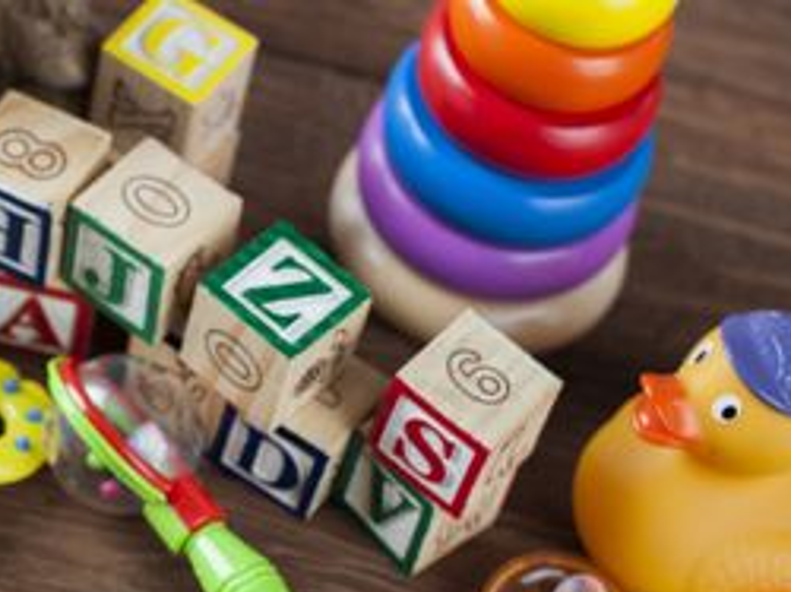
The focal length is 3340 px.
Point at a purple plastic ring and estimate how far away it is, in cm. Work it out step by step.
Position in the image: (466, 248)
Endpoints: (359, 188), (583, 280)
Size in pixels = sqrt((583 - 359)^2 + (280 - 188)^2) = 242 px
True size: about 6.4 cm
Distance = focal length * true size / size in pixels = 3340 * 6.4 / 242 = 88.3 cm
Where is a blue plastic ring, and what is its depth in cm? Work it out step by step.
Position in the image: (498, 188)
Endpoints: (387, 137), (612, 220)
Size in pixels = sqrt((612 - 387)^2 + (220 - 137)^2) = 240 px
True size: about 6.2 cm
Distance = focal length * true size / size in pixels = 3340 * 6.2 / 240 = 86.3 cm
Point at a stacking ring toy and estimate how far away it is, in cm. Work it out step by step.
Position in the image: (447, 305)
Endpoints: (336, 248), (593, 324)
Size in pixels = sqrt((593 - 336)^2 + (324 - 248)^2) = 268 px
True size: about 7.1 cm
Distance = focal length * true size / size in pixels = 3340 * 7.1 / 268 = 88.5 cm
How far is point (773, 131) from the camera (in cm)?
96.4
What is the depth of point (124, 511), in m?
0.862
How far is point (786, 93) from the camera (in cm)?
97.2
